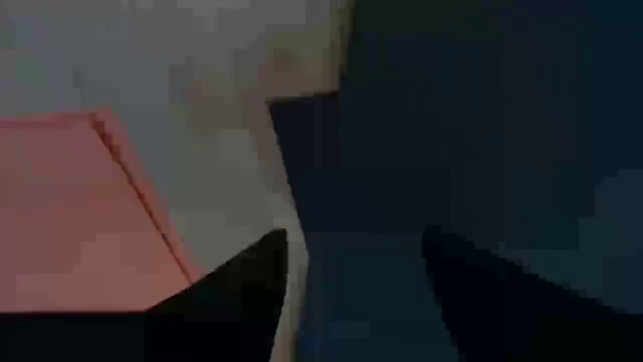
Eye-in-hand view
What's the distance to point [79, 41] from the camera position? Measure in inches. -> 3.2 in
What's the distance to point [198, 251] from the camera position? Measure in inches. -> 5.1 in
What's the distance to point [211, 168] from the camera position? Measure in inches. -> 4.1 in
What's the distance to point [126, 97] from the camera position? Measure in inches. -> 3.6 in
